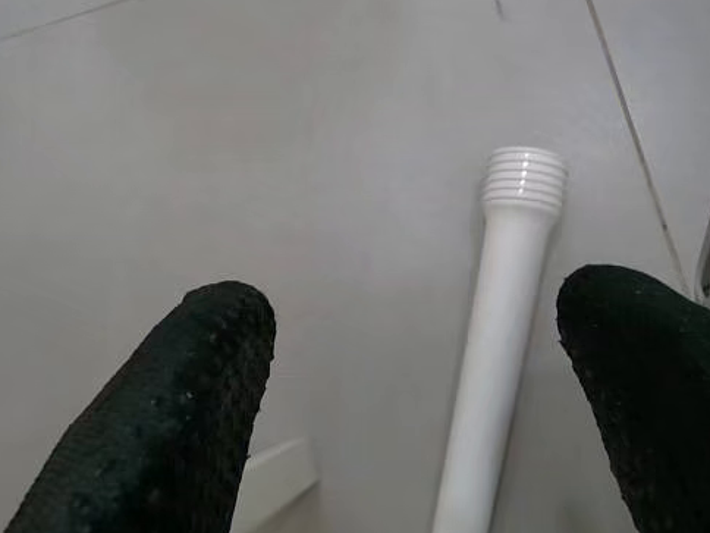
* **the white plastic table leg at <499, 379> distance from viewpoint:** 408 mm
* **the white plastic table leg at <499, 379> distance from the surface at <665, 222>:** 158 mm
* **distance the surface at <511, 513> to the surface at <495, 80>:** 318 mm
